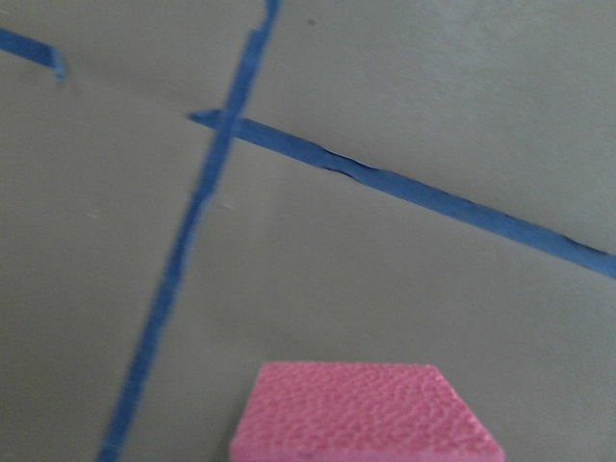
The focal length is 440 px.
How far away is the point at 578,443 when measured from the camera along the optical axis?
200mm

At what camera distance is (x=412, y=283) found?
0.20m

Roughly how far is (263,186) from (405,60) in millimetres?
88

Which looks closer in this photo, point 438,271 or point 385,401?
point 385,401

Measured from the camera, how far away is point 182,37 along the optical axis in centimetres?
21.2

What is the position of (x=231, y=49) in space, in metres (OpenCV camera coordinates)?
(-0.037, -0.085, 0.211)

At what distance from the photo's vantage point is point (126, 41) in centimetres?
21.4

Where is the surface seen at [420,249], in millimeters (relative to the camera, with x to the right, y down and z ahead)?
(51, 9, 205)

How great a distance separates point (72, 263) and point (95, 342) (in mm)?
39

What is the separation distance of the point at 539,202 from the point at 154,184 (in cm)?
17.9

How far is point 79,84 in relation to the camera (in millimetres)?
215

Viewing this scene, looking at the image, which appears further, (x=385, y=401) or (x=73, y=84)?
(x=73, y=84)

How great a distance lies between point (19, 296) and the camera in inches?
8.44

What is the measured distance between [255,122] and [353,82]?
0.05m

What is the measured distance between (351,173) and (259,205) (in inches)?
1.80

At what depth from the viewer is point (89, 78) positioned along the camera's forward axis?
0.21 metres

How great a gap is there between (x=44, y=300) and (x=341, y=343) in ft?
0.47

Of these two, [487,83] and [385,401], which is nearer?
[385,401]

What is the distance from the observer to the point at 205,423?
0.682ft

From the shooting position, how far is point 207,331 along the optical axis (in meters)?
0.21

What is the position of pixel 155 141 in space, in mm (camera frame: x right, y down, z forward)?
(-73, -42, 212)
